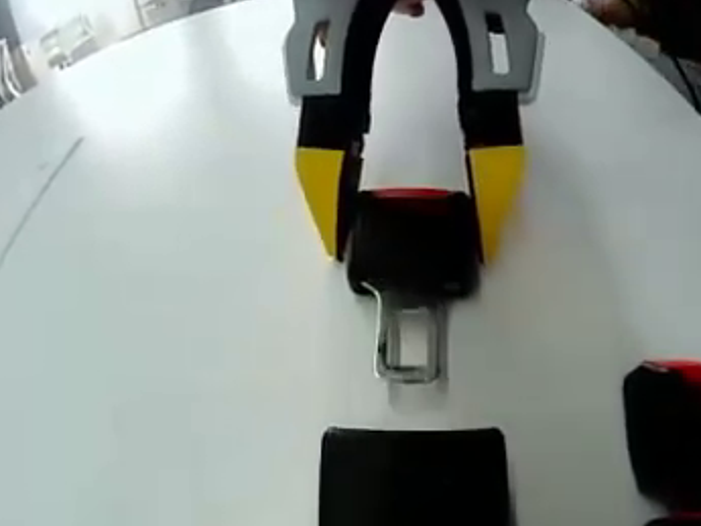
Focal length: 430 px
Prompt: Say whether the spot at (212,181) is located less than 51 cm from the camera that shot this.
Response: yep

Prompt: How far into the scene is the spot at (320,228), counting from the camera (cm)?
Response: 18.3 cm

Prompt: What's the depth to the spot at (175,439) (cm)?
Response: 14.1 cm

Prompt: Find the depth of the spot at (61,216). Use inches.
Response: 10.2 in

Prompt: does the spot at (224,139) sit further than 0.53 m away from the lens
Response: nope

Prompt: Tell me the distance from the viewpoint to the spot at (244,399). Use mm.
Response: 149 mm

